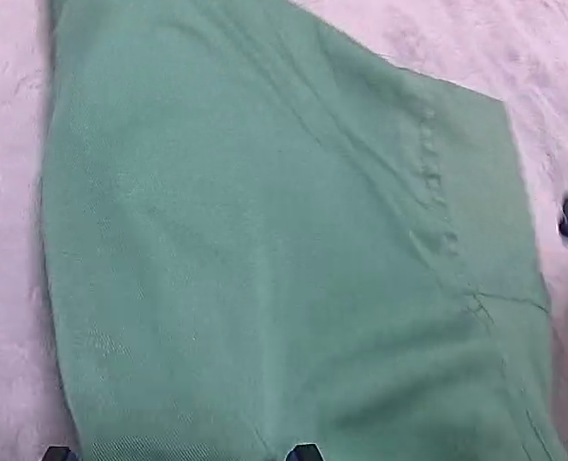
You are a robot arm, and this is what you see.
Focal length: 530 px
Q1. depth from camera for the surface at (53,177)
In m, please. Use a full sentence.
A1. From where the picture was taken, the surface at (53,177) is about 0.159 meters away.

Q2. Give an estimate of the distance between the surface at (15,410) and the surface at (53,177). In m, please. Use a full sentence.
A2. Measured in 3D, the distance from the surface at (15,410) to the surface at (53,177) is 0.084 meters.

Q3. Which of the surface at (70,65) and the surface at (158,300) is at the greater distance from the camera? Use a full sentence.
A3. Of the surface at (70,65) and the surface at (158,300), the one farther from the camera is the surface at (70,65).

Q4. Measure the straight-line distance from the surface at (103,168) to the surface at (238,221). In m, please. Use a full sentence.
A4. The Euclidean distance from the surface at (103,168) to the surface at (238,221) measures 0.046 meters.

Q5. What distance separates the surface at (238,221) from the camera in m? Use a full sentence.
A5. The surface at (238,221) is at a depth of 0.167 meters.

